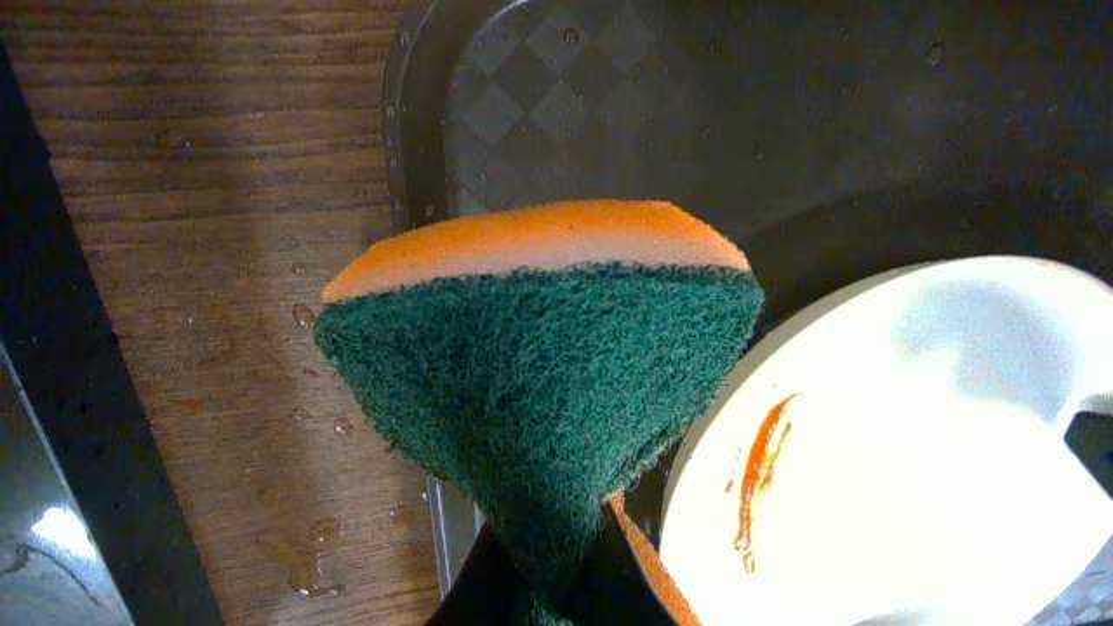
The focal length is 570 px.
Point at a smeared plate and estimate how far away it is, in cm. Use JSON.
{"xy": [905, 454], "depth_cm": 21.6}
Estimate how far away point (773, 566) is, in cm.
22.5
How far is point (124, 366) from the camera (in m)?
0.15
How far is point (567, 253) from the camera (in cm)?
6.6
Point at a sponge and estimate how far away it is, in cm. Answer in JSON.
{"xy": [541, 364], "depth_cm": 6.6}
